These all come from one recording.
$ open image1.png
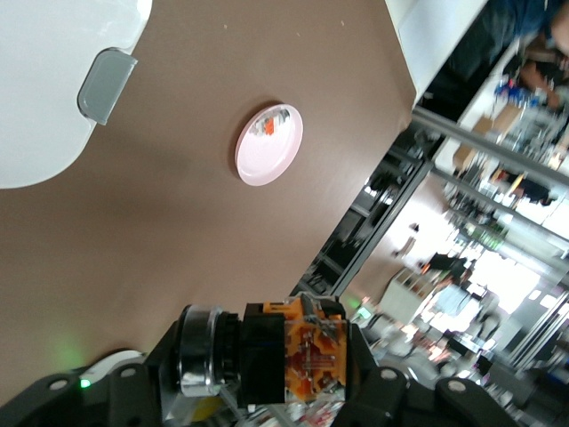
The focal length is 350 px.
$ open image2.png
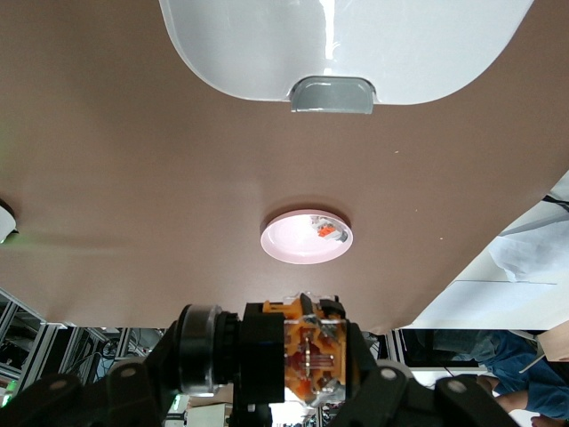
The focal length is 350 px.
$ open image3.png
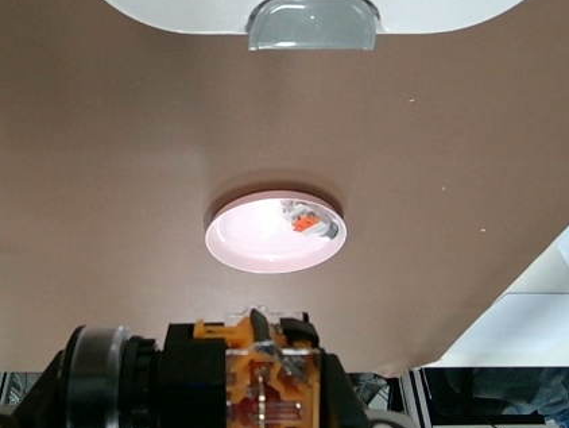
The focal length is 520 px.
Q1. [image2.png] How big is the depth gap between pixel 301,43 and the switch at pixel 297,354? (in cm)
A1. Approximately 10.5 cm.

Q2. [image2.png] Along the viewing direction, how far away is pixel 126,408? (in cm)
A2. Somewhere near 8.8 cm.

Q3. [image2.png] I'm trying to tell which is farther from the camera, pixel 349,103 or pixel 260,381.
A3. Pixel 349,103 is the more distant one.

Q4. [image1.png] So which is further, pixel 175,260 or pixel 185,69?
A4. Pixel 175,260 sits farther back.

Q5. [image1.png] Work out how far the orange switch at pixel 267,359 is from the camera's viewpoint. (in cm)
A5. Estimated at 12.8 cm.

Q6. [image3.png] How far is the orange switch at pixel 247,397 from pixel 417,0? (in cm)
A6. Just about 20.8 cm.

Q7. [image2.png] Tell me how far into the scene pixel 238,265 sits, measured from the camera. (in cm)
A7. The camera is 81.5 cm from pixel 238,265.

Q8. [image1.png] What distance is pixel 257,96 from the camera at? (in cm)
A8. That's 63.9 cm.

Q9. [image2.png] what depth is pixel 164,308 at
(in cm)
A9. Pixel 164,308 sits about 104.2 cm away.

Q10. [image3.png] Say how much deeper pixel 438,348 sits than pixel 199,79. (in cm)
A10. 66.3 cm, approximately.

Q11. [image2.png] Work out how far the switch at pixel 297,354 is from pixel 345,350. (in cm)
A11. Approximately 2.2 cm.

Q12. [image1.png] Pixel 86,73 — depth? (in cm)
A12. Around 27.6 cm.

